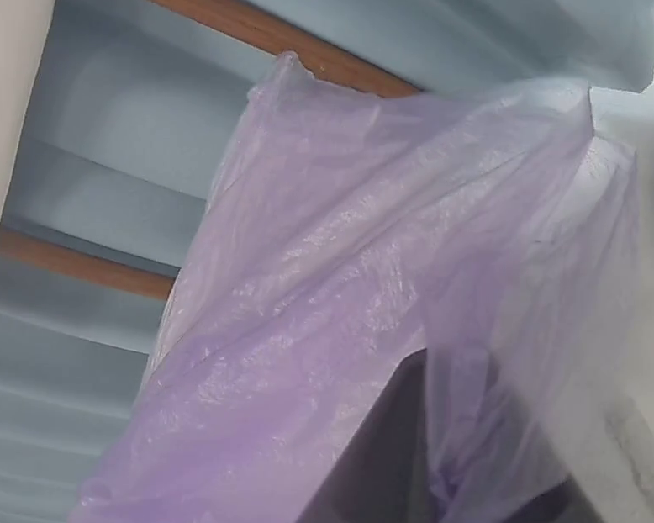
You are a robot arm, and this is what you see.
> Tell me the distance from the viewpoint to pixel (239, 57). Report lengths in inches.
~16.0 in
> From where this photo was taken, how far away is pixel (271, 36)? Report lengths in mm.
~310 mm
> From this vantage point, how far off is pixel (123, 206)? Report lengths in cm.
~45.3 cm
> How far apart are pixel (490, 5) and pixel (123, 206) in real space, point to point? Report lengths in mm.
~450 mm
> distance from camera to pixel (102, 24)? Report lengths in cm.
~35.5 cm
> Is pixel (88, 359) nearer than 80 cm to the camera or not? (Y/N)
Y
